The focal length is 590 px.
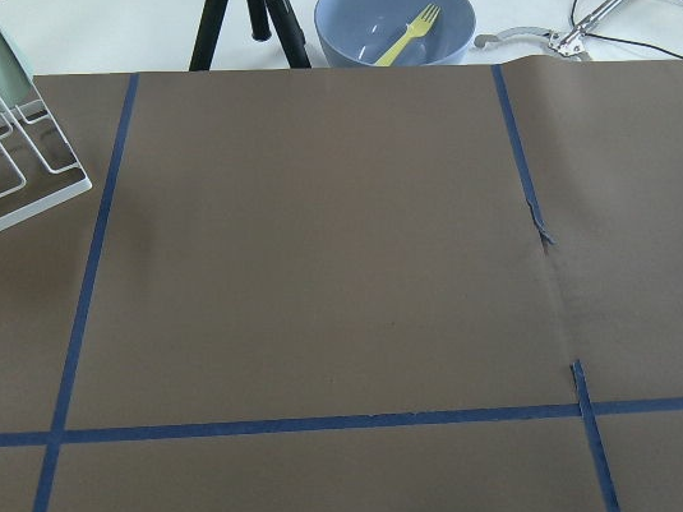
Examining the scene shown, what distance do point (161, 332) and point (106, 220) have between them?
0.433ft

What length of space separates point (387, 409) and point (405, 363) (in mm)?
41

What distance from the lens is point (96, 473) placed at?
0.43 metres

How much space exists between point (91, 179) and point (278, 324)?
244mm

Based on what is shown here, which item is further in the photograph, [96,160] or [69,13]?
[69,13]

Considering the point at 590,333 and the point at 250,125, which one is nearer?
the point at 590,333

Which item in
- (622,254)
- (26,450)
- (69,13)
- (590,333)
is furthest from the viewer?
(69,13)

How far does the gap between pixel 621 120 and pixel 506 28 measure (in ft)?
1.02

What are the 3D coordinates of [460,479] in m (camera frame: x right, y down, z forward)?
(0.086, 0.161, 0.423)

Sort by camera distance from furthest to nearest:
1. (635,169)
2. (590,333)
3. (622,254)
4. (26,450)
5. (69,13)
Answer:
(69,13)
(635,169)
(622,254)
(590,333)
(26,450)

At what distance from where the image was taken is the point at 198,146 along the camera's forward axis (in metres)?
0.60

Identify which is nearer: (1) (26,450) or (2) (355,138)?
(1) (26,450)

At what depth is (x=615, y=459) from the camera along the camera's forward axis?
0.43 m

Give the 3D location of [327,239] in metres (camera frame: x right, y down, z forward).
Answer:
(-0.013, -0.015, 0.538)

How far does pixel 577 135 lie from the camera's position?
0.60 m

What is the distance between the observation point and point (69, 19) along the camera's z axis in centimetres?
87.6

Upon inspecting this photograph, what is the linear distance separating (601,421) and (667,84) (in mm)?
407

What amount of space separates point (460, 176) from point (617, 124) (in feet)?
0.61

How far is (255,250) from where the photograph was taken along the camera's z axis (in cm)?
53.2

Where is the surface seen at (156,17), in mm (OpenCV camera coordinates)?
(-268, -346, 876)

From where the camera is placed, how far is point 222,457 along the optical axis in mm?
435

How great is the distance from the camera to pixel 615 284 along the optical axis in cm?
50.8

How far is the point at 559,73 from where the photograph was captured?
0.65 meters
